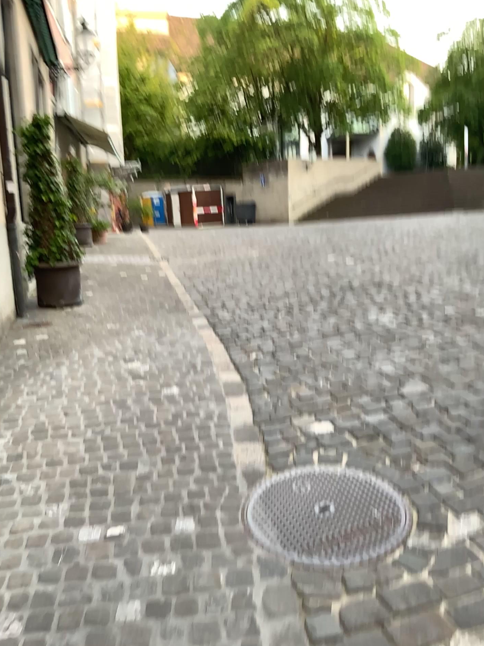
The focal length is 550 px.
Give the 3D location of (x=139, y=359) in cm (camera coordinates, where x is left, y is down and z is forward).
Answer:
(83, 30, 442)

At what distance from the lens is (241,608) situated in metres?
1.88

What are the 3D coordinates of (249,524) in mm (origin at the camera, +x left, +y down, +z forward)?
(-31, 861, 2345)

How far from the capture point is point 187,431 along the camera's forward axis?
3.17 m

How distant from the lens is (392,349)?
446 centimetres

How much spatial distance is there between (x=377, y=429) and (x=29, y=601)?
1.98 meters

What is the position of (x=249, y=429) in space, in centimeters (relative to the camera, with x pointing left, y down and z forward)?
(-4, 63, 323)

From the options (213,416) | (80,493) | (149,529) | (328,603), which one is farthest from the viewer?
(213,416)

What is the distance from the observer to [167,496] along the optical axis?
100 inches

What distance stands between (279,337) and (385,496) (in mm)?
2599

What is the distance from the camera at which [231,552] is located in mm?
2171

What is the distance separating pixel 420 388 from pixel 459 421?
0.54 meters

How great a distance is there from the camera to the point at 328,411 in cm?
342

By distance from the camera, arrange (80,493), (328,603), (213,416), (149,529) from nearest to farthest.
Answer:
(328,603) → (149,529) → (80,493) → (213,416)

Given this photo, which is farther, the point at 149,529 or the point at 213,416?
the point at 213,416

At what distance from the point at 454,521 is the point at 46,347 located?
12.1 feet

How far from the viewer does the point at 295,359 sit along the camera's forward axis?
4399 millimetres

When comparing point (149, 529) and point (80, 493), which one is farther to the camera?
point (80, 493)

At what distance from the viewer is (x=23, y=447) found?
118 inches

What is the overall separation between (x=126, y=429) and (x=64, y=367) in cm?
133

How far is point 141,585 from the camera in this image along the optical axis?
6.53 feet

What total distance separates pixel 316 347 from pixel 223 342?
2.72 feet

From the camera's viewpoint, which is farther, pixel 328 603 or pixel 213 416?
pixel 213 416
